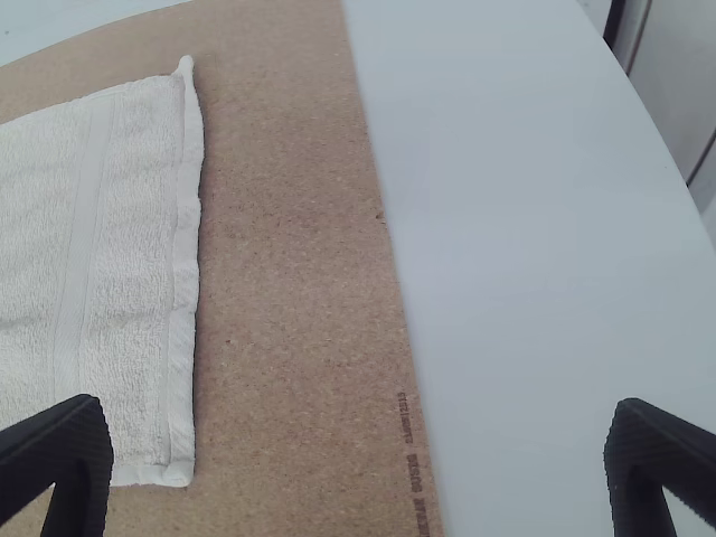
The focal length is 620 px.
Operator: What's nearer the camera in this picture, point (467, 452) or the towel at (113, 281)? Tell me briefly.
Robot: Of point (467, 452) and the towel at (113, 281), the shallower in depth is point (467, 452).
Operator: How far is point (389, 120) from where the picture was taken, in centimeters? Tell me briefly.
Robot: Point (389, 120) lies at roughly 34.7 centimeters from the camera.
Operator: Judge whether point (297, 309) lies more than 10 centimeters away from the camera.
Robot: yes
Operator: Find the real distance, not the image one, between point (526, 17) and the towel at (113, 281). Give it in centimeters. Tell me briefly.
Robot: The distance from point (526, 17) to the towel at (113, 281) is 32.3 centimeters.
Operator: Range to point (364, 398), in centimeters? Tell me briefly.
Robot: Point (364, 398) is at a depth of 27.1 centimeters.
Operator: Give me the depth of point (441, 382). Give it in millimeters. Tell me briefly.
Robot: Along the camera's viewing axis, point (441, 382) is 274 millimeters out.
